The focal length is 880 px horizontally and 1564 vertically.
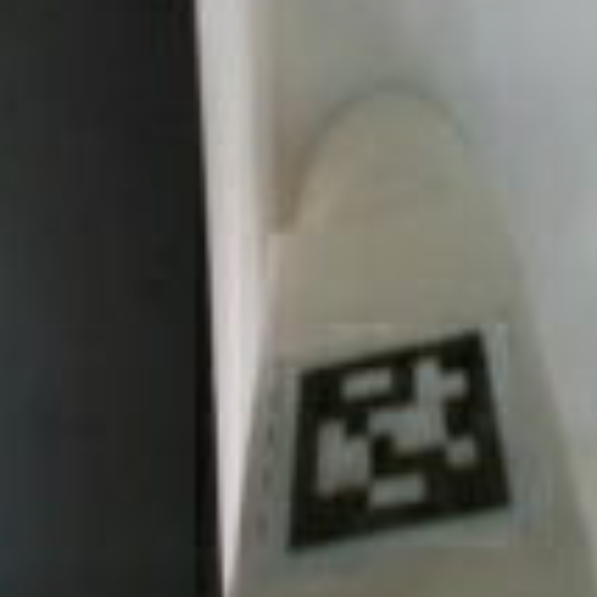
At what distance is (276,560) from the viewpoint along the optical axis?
80mm

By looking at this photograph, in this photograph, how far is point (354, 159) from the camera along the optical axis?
13.3cm

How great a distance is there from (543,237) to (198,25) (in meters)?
0.060

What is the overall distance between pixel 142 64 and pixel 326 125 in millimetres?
31

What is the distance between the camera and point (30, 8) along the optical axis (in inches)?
5.69

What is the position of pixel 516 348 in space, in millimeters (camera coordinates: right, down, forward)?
(23, 3, 92)

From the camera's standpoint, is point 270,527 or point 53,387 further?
point 53,387

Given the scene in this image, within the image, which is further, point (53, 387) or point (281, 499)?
point (53, 387)

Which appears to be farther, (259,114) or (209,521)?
(209,521)

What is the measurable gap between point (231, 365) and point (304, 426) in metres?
0.047

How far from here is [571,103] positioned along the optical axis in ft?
0.459

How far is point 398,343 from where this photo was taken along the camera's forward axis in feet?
0.318

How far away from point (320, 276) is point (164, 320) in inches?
2.03

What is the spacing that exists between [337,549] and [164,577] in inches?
3.76

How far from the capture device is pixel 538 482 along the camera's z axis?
0.255 ft

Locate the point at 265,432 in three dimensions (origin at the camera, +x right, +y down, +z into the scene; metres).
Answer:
(-0.004, 0.008, 0.093)

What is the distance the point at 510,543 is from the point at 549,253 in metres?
0.078

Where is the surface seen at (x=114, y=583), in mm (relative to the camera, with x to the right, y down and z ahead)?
(-35, 30, 169)

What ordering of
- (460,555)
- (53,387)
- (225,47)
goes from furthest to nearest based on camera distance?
(53,387) > (225,47) > (460,555)

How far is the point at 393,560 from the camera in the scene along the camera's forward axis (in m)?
0.076

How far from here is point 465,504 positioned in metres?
0.078

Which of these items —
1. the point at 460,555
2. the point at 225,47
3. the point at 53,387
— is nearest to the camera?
the point at 460,555

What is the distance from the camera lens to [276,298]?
0.110m
